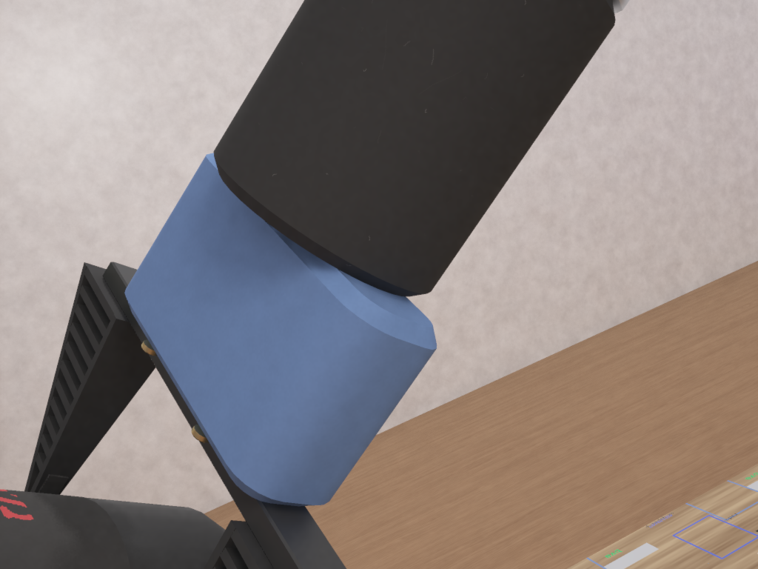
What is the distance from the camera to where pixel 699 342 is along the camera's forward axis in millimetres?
3469

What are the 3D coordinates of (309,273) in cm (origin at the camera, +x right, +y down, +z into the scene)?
(-1.4, -0.2, 17.2)

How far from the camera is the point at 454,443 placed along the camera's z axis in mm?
3182

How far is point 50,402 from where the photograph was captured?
0.806ft

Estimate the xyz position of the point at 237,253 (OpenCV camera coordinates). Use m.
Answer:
(-0.033, -0.007, 0.190)

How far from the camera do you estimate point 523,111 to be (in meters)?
0.169

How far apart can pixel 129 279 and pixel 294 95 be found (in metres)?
0.098

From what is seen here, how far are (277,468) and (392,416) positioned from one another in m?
3.420

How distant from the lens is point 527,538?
7.736 feet

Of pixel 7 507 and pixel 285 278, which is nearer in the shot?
pixel 285 278

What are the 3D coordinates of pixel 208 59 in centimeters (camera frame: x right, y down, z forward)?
(-65.0, -85.6, 315.8)

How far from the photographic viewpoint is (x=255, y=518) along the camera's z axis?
174mm

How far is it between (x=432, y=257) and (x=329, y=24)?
5.2cm

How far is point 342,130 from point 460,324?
3.527 metres

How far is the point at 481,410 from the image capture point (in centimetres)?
344.4

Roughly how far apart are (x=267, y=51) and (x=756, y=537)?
294.1 centimetres

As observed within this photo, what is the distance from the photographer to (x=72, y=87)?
2963mm

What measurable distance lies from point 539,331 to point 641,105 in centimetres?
122.5

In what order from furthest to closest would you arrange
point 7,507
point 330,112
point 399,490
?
point 399,490 > point 7,507 > point 330,112

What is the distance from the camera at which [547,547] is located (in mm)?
2282

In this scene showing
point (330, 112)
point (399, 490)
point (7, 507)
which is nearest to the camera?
point (330, 112)

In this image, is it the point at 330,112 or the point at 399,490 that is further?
the point at 399,490
